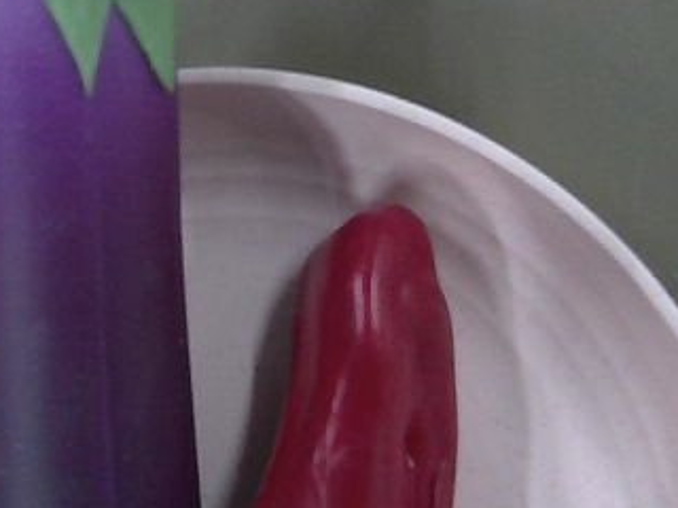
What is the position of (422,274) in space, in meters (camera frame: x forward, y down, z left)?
(0.179, 0.004, -0.015)

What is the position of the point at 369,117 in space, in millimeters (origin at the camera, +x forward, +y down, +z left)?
(174, -24, -5)

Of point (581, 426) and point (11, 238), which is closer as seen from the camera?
point (11, 238)

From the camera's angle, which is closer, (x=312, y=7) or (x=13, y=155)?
(x=13, y=155)

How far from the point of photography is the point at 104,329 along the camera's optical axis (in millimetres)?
157

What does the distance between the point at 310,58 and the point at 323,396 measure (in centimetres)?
7.4

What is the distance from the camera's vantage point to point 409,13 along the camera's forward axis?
7.97 inches

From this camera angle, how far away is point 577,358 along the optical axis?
190mm

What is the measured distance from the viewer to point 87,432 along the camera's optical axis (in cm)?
15.9

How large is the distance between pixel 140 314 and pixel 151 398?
0.01 meters

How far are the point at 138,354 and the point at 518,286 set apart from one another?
0.07 metres

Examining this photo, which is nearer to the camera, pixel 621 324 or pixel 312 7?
pixel 621 324

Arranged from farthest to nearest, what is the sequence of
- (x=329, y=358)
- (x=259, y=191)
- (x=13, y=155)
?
1. (x=259, y=191)
2. (x=329, y=358)
3. (x=13, y=155)

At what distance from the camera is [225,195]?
0.20 meters

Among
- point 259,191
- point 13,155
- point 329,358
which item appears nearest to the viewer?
point 13,155

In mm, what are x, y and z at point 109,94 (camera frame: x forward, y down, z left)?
(145, -24, 34)

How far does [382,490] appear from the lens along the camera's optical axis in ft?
0.56

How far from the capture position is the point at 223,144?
0.19 meters

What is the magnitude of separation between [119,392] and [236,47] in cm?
8.4

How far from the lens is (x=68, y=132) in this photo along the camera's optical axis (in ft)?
0.47

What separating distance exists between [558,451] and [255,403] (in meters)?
0.06

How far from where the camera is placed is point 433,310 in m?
0.18

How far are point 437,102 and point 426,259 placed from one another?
0.130 ft
